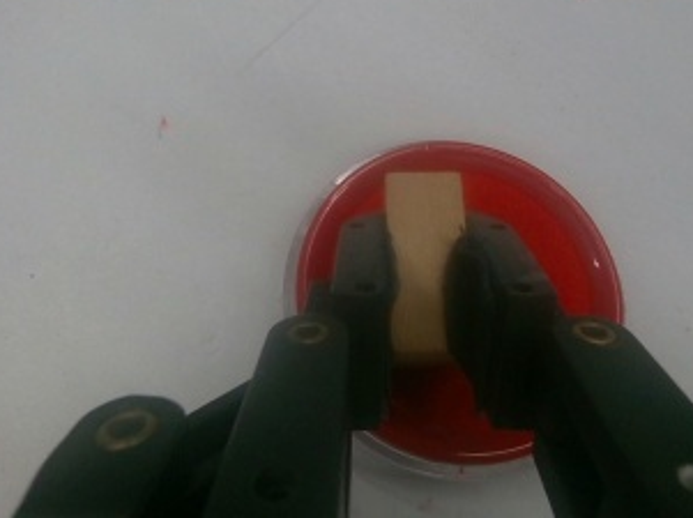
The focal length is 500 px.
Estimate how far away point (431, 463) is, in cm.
10.4
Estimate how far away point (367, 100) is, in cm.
14.7
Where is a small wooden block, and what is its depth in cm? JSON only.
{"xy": [424, 194], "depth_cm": 9.6}
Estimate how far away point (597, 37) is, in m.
0.167
